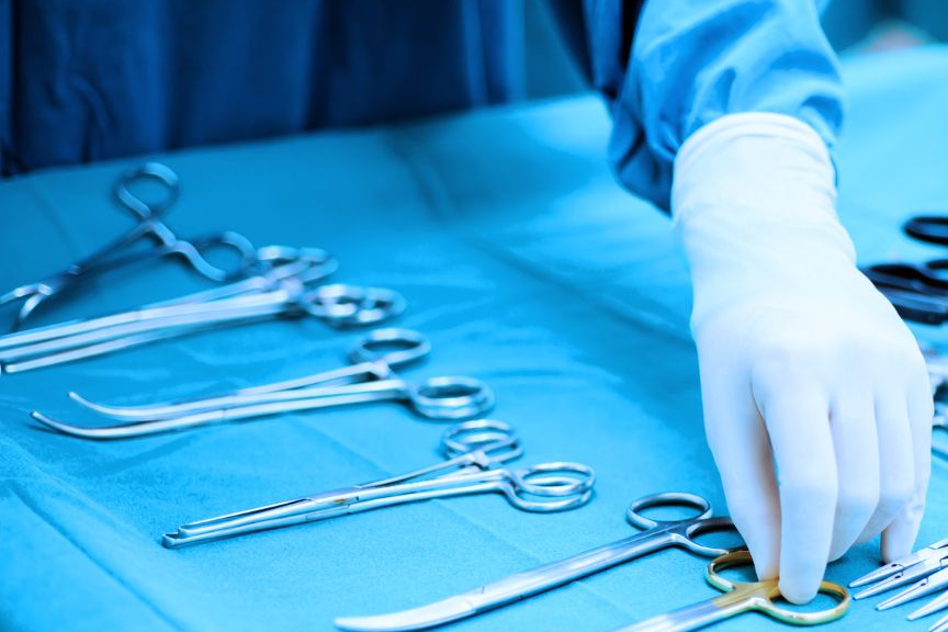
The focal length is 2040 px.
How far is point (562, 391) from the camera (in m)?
0.90
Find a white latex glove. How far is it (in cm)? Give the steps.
Location: (798, 354)
Endpoints: (735, 117), (845, 548)
Apparent size = sqrt((845 - 735)^2 + (548 - 117)^2) = 445 px
Physical size ≈ 16.4 cm
Depth = focal length * physical size / apparent size = 2040 * 16.4 / 445 = 75.2 cm
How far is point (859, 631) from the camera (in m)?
0.71
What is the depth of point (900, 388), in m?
0.75
